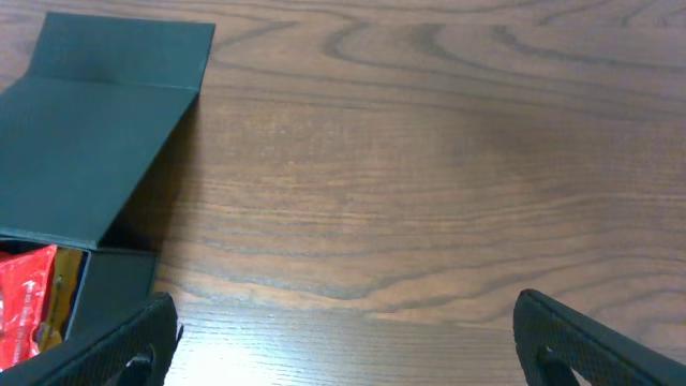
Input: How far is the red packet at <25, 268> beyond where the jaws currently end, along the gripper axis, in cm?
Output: 12.9 cm more.
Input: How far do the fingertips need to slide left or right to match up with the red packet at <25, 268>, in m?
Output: I'd say 0.228 m left.
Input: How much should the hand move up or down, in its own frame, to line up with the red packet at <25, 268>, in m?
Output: Shift 0.083 m down.
